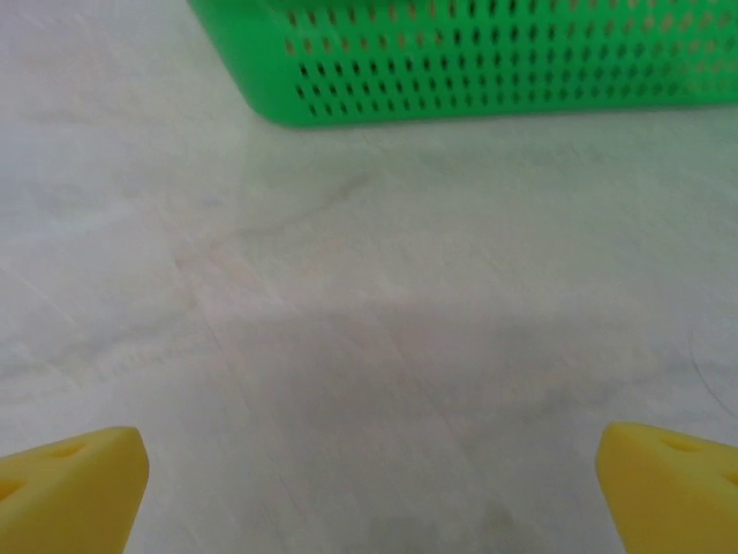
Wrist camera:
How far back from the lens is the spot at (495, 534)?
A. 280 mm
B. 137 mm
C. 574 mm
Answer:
B
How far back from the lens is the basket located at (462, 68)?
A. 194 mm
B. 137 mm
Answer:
A
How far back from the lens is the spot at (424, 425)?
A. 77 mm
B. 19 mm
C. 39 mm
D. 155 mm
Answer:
D
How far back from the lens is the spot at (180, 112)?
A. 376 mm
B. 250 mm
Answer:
B
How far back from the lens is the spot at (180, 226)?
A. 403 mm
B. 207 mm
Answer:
B
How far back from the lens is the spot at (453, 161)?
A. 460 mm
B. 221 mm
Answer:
B
